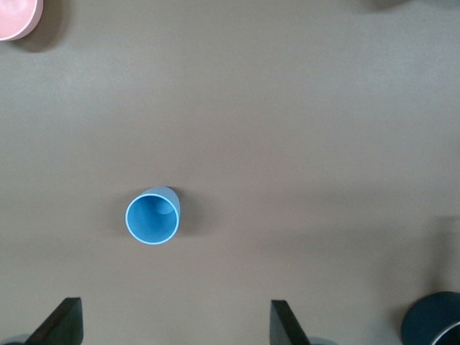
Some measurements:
[INFO] forward fingertip travel left to the blue cup near <153, 214>: 0.39 m
[INFO] the blue cup near <153, 214> offset from gripper (L/R): left 0.07 m
